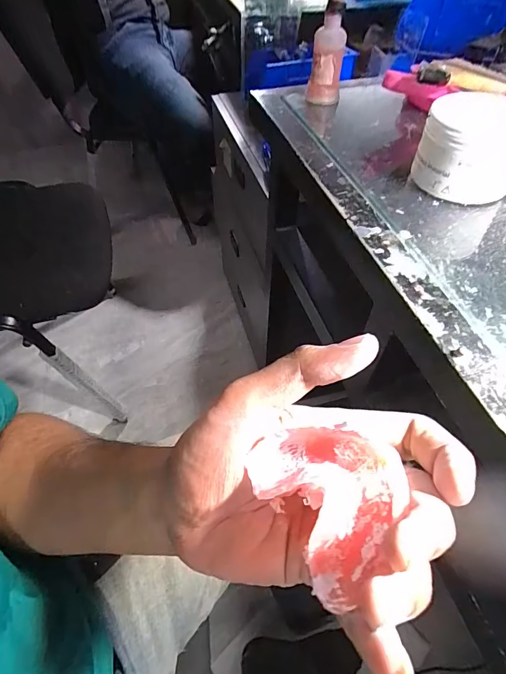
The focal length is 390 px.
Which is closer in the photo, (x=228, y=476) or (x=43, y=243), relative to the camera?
(x=228, y=476)

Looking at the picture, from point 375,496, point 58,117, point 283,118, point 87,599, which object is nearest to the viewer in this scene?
point 375,496

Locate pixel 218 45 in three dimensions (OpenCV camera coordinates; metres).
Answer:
(-0.093, -0.784, 1.062)

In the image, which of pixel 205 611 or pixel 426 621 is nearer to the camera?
pixel 205 611

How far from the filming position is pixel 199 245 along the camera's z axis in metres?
1.793

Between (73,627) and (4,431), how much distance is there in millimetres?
155

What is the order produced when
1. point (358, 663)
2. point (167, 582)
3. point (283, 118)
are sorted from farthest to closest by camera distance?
point (358, 663) > point (283, 118) > point (167, 582)

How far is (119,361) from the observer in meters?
1.257

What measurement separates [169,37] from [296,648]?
1.935 m

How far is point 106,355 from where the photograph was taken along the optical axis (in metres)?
1.256

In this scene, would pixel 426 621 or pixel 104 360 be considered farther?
pixel 104 360

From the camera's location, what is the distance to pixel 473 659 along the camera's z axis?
750 mm

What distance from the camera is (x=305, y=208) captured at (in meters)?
0.596

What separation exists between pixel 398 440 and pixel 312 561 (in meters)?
0.068

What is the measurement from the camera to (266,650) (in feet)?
2.257

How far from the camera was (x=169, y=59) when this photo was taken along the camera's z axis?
1.302 m

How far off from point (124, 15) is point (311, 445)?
1.562 m

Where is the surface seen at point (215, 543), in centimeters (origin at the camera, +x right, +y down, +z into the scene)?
(-1.8, 9.8, 17.9)

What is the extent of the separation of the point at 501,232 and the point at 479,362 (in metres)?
0.148

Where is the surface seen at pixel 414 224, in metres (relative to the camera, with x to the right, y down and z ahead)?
(0.141, -0.098, 0.344)

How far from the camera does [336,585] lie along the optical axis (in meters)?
0.137

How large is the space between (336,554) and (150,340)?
1214mm

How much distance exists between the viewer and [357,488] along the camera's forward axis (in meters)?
0.150
